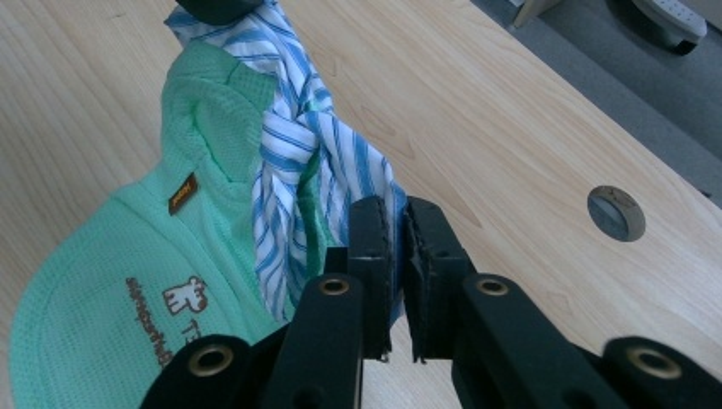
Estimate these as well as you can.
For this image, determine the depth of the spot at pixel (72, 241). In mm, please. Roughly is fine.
222 mm
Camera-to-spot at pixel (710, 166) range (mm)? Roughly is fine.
1085 mm
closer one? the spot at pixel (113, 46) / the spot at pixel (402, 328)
the spot at pixel (402, 328)
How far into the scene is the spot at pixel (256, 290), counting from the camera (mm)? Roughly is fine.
210 mm
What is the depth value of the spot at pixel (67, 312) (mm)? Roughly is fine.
204 mm
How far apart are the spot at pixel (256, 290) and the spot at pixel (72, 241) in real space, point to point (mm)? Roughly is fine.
119 mm
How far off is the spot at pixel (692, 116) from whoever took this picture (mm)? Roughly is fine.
1166 mm
